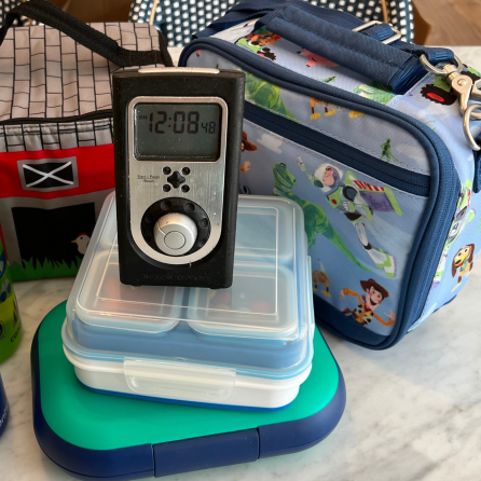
> How far is the clip buckle at column 466, row 94 from me, looking through this camera? (Unit: cm) Number only.
55.6
> Between the clip buckle at column 466, row 94 and the spot at column 437, row 374, what's the distance? (Unit: cm) Number only.
21.2
> In this image, which is closer: the spot at column 18, row 372 or the spot at column 228, row 180?
spot at column 228, row 180
> How much is the distance from the clear plastic container lid at column 204, row 314 to the spot at column 202, row 270? (Unit: cm) Number only.
3.0
> How far away from the viewer does the clear plastic container lid at column 204, row 314 sit? (Unit: cm) Number only.
54.9
> how far away is the spot at column 202, row 270 from the camera in this shot
(Unit: cm) Number only.
55.5
